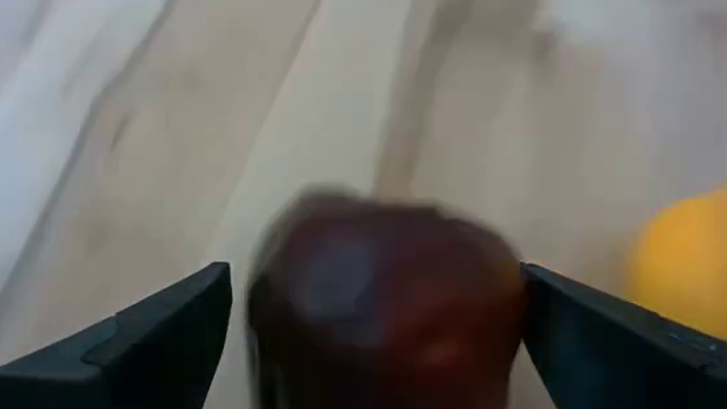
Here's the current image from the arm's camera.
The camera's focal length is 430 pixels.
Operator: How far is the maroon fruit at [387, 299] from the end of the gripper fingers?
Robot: approximately 3.4 cm
